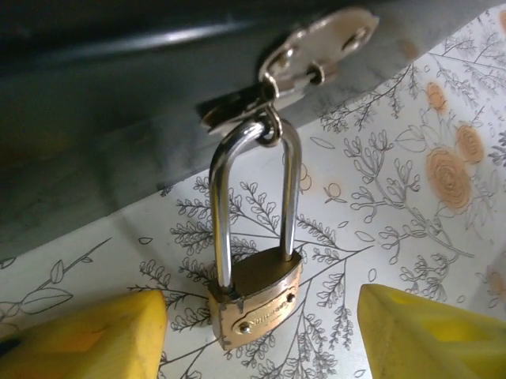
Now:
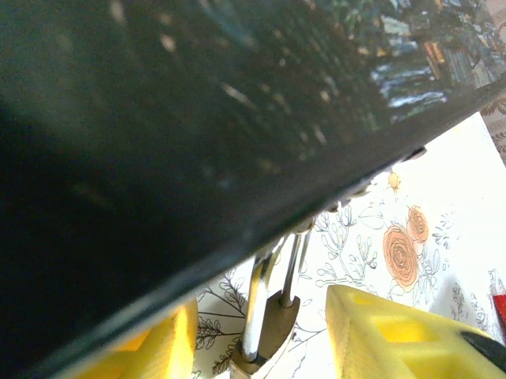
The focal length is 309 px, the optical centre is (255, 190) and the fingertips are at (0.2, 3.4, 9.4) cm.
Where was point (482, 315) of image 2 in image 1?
out of view
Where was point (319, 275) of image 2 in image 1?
[354, 199]
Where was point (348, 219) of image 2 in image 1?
[383, 143]
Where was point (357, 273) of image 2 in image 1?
[397, 196]
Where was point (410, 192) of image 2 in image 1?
[458, 112]
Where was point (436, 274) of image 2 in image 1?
[494, 195]
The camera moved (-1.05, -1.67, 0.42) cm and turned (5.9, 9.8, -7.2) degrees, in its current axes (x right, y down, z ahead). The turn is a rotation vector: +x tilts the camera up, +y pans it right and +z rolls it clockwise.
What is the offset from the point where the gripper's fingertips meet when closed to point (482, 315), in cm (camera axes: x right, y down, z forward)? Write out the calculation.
In image 1: out of view, so can't triangulate
Depth ≈ 24.4 cm
Right of the camera ≈ 18.2 cm
Down from the camera ≈ 10.1 cm
Offset = (right, down, depth) - fingertips = (18.2, 10.1, 24.4) - (0.2, 3.4, 9.4) = (18.0, 6.7, 15.0) cm
Would closing now pinch that exact spot? no
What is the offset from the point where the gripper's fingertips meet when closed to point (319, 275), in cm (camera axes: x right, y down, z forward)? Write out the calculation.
In image 1: (354, 199)
Lens distortion: small
With the camera's turn undone = (354, 199) rotated by (-5.9, -9.8, 7.2) degrees = (295, 239)
Parallax in y = 239 - 275 = -36 px
Pixels from centre = 239 - 190 = 49 px
Depth = (focal length * move down - pixels from centre * move ahead) / parallax = (309 * (-1.67) - 49 * 0.42) / (-36) = (-516.03 - 20.58) / (-36) = -536.61 / (-36) = 14.9 cm
Right of the camera = (x - centre x) * depth / focal length = (319 - 255) * 14.9 / 309 = 3.1 cm
Down from the camera = (y - centre y) * depth / focal length = (275 - 190) * 14.9 / 309 = 4.1 cm
Offset = (right, down, depth) - fingertips = (3.1, 4.1, 14.9) - (0.2, 3.4, 9.4) = (2.9, 0.7, 5.5) cm
Would closing now pinch that exact spot? no
